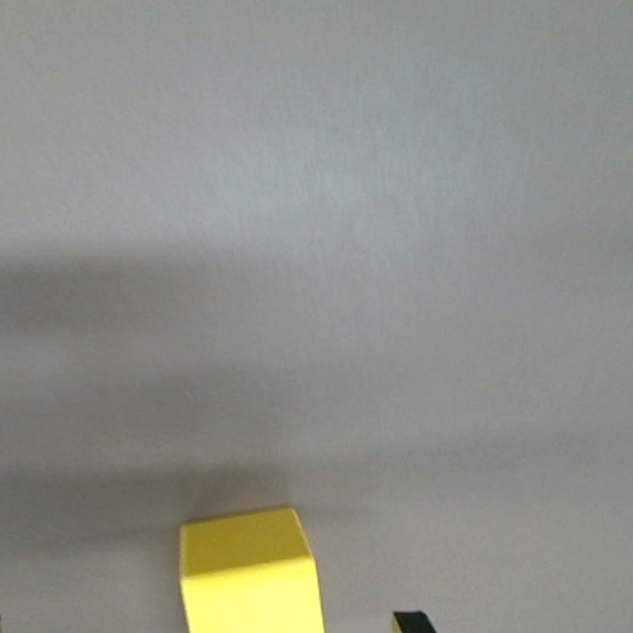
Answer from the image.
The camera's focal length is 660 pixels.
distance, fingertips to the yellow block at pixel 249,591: 7 cm
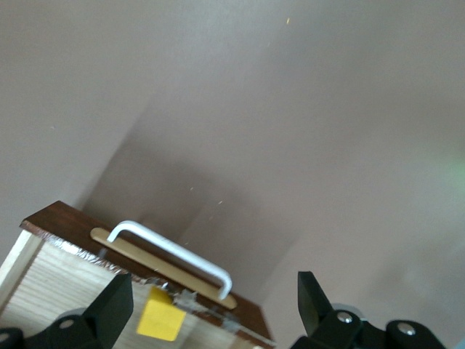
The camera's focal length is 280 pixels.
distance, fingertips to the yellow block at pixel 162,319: 22 cm
